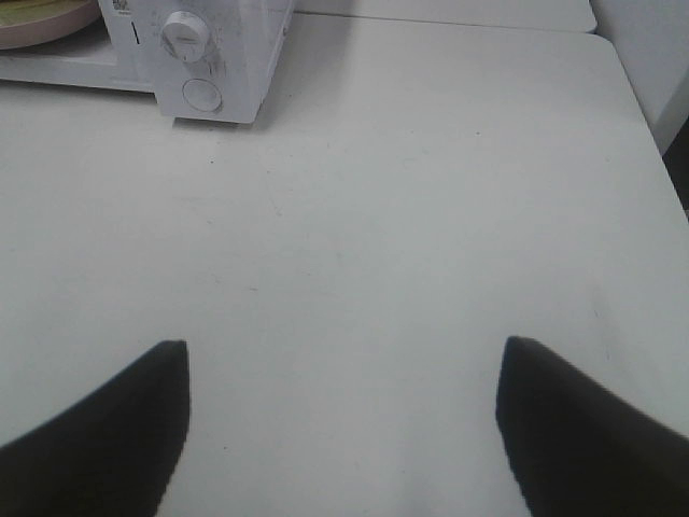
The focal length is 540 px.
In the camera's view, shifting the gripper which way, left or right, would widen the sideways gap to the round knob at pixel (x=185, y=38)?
right
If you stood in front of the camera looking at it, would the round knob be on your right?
yes
